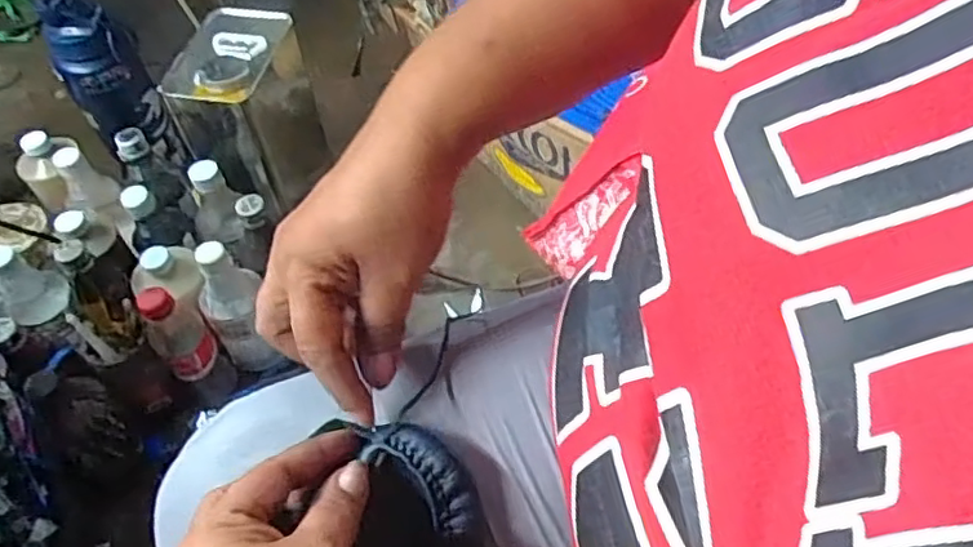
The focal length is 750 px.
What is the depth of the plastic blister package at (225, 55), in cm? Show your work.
Edges: (161, 91), (291, 16)
True size ≈ 17.2 cm
Size in pixels = √((291 - 161)² + (91 - 16)²) = 150 px
Depth = focal length · true size / size in pixels = 750 · 17.2 / 150 = 86.0 cm
